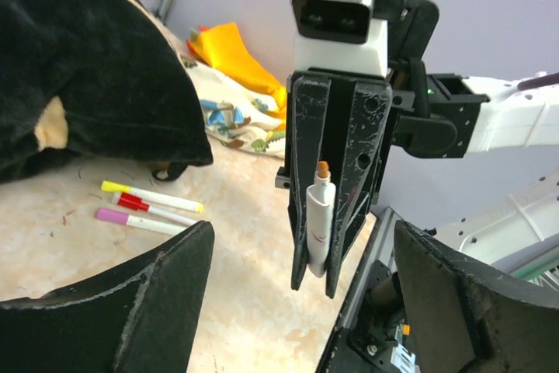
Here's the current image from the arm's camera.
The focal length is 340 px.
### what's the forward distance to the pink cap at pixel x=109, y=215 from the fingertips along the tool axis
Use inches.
5.0 in

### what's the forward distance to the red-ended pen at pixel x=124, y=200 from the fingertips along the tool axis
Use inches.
6.0 in

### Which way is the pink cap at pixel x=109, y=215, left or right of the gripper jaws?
Left

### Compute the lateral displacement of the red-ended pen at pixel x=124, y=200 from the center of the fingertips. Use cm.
Left 20.5 cm

